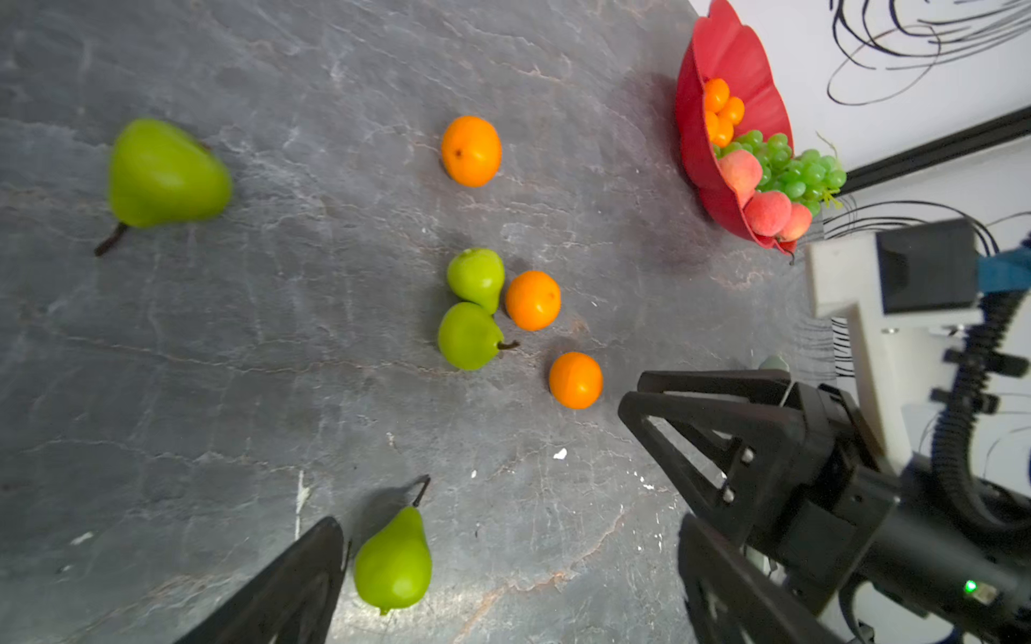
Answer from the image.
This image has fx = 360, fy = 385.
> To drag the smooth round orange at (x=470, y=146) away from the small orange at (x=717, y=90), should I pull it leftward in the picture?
Yes.
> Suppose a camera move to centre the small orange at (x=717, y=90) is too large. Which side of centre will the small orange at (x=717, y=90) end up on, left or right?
Left.
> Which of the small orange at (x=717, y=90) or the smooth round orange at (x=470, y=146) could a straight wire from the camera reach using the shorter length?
The smooth round orange.
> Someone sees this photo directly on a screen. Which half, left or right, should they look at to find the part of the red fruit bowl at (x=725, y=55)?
Right.
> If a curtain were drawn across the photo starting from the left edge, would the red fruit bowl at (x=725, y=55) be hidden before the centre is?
No.
